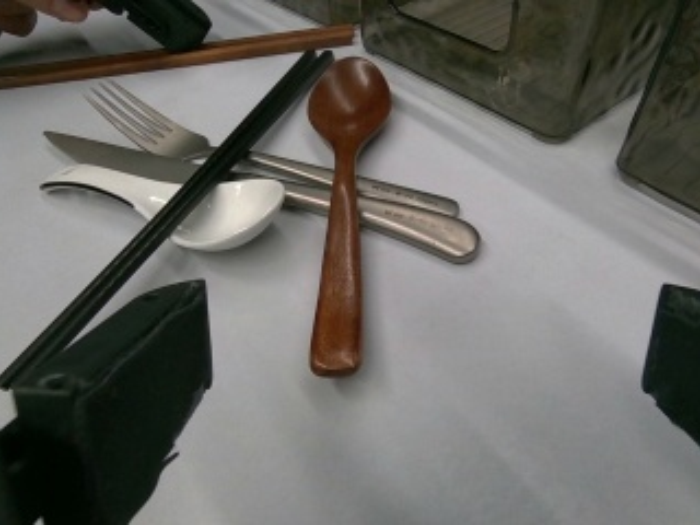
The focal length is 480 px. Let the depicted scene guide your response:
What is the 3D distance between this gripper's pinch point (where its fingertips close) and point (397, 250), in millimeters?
76

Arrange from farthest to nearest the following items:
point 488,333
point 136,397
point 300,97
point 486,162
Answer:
point 300,97 > point 486,162 > point 488,333 > point 136,397

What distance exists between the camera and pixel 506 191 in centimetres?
20.0

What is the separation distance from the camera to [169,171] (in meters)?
0.227

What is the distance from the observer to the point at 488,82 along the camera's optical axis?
0.228m

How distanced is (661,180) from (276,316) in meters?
0.159

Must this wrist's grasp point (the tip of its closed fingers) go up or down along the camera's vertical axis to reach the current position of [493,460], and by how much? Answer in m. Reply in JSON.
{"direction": "down", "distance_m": 0.049}

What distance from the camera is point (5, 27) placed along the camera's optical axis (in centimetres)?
31.8

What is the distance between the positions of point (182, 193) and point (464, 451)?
0.145 meters

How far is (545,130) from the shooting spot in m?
0.215

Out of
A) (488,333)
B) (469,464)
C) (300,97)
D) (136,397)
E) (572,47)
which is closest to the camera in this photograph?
(136,397)

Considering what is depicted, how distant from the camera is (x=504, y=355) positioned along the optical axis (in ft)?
0.498

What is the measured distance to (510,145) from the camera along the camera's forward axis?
0.722 ft

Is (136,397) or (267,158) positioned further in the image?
(267,158)

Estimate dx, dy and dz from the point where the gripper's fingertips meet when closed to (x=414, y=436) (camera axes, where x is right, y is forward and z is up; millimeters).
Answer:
(4, 27, -45)

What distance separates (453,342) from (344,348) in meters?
0.038

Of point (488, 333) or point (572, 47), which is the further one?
point (572, 47)

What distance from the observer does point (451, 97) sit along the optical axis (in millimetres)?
252

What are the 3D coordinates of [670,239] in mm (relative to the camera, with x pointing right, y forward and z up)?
(122, 173, 9)

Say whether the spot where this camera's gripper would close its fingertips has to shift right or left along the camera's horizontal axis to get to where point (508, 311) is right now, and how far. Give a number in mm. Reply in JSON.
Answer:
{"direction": "right", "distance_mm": 40}

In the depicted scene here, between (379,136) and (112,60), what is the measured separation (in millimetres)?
198

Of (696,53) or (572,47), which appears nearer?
(696,53)

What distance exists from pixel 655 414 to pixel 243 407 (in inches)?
4.86

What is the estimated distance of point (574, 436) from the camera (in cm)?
13.2

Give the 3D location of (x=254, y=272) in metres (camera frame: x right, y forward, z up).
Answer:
(-0.037, 0.188, -0.004)

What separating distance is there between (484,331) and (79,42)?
0.361m

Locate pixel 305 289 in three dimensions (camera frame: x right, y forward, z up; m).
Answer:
(-0.016, 0.179, -0.010)
